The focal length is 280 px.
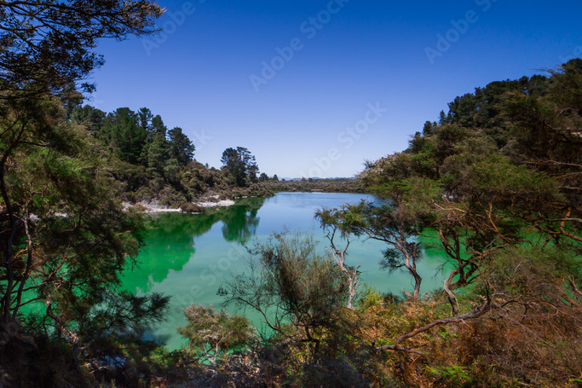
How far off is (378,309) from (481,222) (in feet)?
10.3

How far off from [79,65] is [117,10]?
773 millimetres

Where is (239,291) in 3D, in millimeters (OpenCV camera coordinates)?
(-1536, 2520, 7351)

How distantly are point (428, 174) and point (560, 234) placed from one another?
4416 millimetres

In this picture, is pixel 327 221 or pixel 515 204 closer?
pixel 515 204

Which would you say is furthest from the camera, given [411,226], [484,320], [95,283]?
[411,226]

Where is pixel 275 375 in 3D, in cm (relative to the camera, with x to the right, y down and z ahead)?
(-19, 151, 245)

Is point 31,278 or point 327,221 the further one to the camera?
point 327,221

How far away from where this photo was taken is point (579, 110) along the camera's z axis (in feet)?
20.2

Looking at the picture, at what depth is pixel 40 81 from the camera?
264 cm

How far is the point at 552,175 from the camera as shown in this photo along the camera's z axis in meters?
7.11

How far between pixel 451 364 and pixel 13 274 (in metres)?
8.28

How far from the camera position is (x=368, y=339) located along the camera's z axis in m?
4.80

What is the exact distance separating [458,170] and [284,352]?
25.1 ft

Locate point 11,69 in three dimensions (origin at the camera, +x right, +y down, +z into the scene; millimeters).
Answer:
(-2977, -1319, 2325)

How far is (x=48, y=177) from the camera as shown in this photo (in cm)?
536

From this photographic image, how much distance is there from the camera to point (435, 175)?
10.8 m

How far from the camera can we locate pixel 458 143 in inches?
419

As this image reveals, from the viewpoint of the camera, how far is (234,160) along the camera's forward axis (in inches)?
2418

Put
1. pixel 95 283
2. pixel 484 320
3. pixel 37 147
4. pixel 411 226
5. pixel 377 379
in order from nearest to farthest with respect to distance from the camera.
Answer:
pixel 377 379
pixel 484 320
pixel 37 147
pixel 95 283
pixel 411 226

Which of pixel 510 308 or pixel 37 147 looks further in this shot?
pixel 37 147

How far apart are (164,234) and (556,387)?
75.5 ft

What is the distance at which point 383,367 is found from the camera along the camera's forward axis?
3.60 meters
